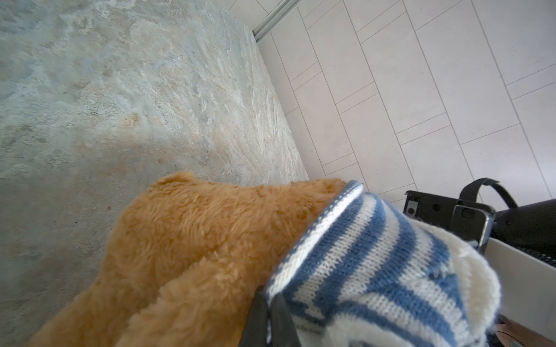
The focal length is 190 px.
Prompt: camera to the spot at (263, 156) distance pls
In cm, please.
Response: Somewhere near 51 cm.

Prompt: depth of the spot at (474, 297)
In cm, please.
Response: The depth is 8 cm.

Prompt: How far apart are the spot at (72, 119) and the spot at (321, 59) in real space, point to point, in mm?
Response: My estimate is 726 mm.

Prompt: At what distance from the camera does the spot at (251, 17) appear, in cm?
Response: Approximately 71 cm.

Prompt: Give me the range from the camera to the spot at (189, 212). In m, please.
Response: Around 0.12 m.

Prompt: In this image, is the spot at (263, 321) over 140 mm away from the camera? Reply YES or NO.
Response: NO

